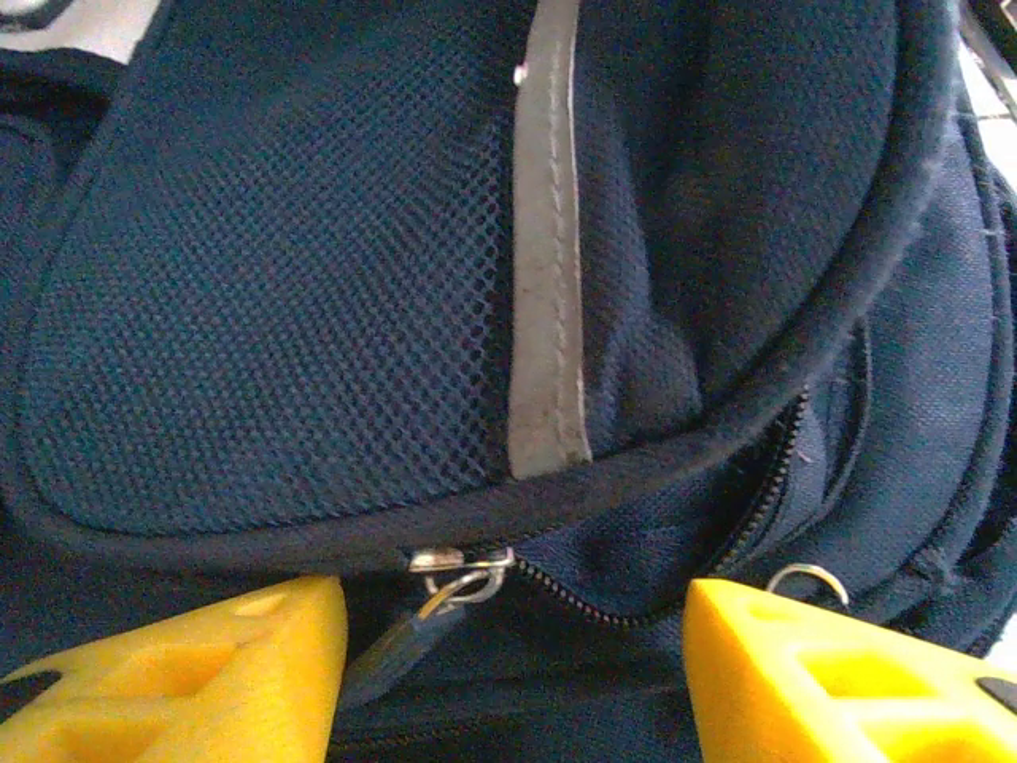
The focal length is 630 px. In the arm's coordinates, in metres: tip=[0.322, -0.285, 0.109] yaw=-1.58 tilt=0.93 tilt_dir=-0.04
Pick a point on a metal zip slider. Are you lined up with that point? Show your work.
Metal zip slider: pixel (361, 687)
Where the gripper would land if lowered vertically: (513, 617)
Offset right in the picture ≈ -0.023 m
Offset up in the picture ≈ -0.010 m
Picture right, in the arm's axes = (cos(yaw), sin(yaw)) = (cos(-1.58), sin(-1.58)) = (-0.009, -1.000)
Picture up, in the arm's axes = (-sin(yaw), cos(yaw)) = (1.000, -0.009)
Move = offset right * picture right + offset up * picture up = -0.023 * (-0.009, -1.000) + (-0.010) * (1.000, -0.009) = (-0.010, 0.023) m
New position = tip + move = (0.322, -0.285) + (-0.010, 0.023) = (0.312, -0.262) m
Length of the move = sqrt((-0.010)^2 + 0.023^2) = 0.025 m
Lined up (within 0.02 m)? 0.025 >= 0.02, so no
